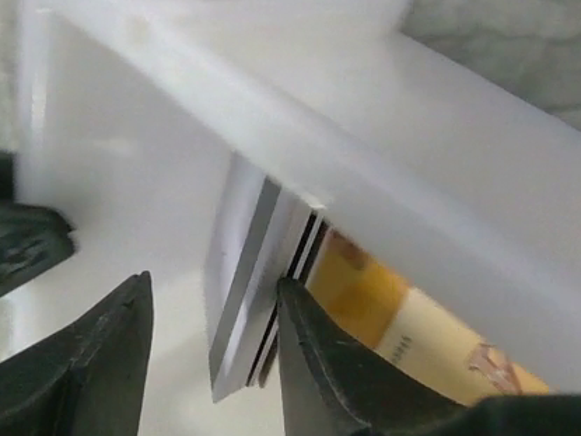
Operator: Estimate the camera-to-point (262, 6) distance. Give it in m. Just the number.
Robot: 0.108
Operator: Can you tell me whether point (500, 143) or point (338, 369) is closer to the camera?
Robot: point (338, 369)
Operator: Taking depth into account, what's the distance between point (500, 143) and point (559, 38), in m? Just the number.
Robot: 0.030
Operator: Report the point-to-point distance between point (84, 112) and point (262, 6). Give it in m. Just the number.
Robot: 0.044
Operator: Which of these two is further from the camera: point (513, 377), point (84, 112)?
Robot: point (513, 377)
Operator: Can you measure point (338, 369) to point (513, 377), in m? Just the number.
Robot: 0.074
